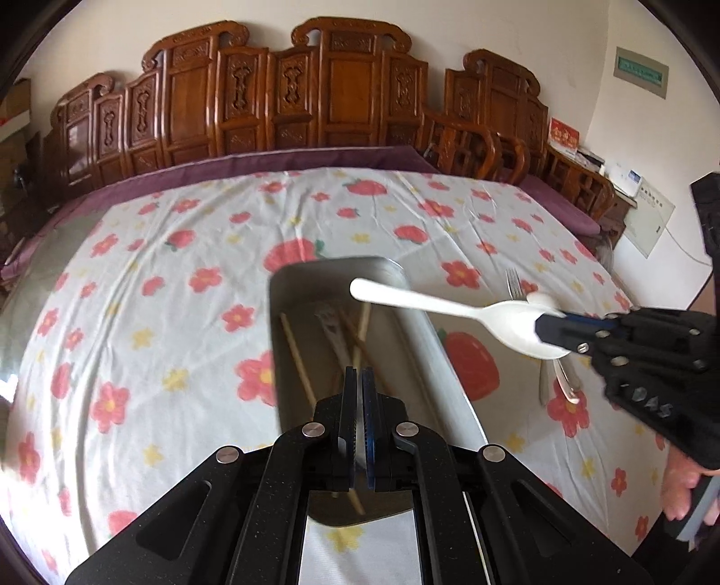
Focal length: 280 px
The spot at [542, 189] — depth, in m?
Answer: 1.005 metres
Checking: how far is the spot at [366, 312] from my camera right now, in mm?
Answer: 279 millimetres
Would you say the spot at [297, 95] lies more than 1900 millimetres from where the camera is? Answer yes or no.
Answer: no
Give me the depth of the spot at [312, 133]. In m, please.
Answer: 0.995 metres
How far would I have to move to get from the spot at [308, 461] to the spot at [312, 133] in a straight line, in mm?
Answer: 1219 millimetres
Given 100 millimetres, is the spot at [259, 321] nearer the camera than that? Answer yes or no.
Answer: no
